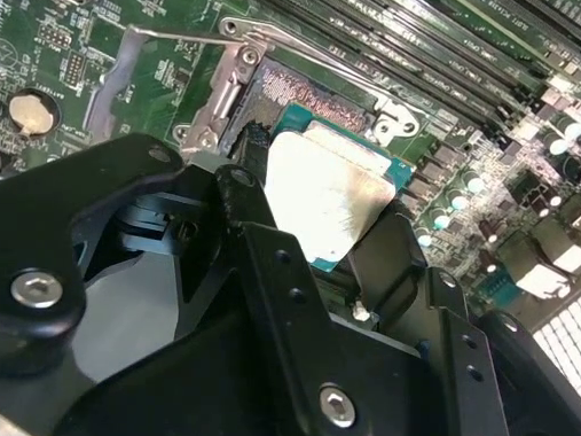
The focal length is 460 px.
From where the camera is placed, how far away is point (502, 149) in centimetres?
20.3

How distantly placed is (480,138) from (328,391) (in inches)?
7.44

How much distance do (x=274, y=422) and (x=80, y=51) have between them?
7.53 inches

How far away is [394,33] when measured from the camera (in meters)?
0.189

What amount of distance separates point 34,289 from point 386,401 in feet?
0.187

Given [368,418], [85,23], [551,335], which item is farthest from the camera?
[551,335]

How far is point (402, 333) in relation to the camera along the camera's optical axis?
0.360 feet

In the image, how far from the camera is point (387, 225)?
0.143 m

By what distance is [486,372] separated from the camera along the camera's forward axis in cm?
8.7

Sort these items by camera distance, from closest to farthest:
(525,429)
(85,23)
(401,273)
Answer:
(525,429)
(401,273)
(85,23)

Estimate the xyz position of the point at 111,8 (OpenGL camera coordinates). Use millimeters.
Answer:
(-75, 88, -187)

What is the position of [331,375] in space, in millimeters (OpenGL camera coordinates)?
(6, -23, -66)

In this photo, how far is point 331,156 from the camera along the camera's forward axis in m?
0.135

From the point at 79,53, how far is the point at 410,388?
7.61 inches

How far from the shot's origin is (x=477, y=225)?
0.250 meters

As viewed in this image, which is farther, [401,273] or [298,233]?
[298,233]

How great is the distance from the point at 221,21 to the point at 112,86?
6.0 centimetres

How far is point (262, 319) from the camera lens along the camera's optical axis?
73 mm

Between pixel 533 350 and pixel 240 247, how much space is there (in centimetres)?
7.3

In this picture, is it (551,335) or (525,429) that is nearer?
(525,429)

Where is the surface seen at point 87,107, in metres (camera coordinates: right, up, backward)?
(-0.096, 0.052, -0.213)

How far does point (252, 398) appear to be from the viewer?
66 mm

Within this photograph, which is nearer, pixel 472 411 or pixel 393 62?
pixel 472 411
